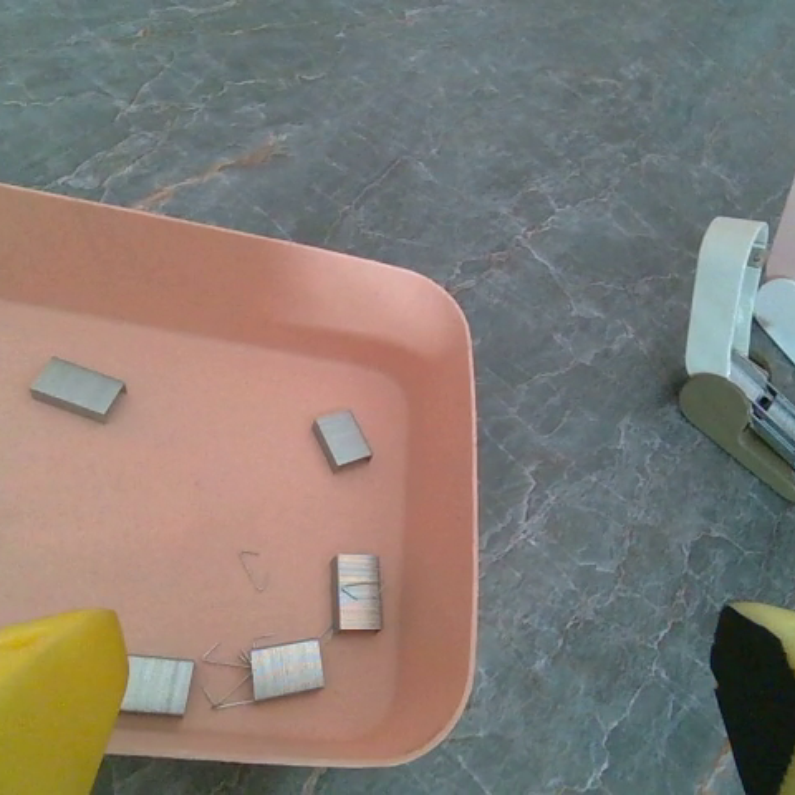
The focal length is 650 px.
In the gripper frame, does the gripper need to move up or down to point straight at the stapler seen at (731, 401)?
down

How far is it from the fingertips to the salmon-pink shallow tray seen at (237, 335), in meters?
0.144

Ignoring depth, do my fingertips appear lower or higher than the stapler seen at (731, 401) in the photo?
lower

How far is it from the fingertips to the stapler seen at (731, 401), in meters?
0.186

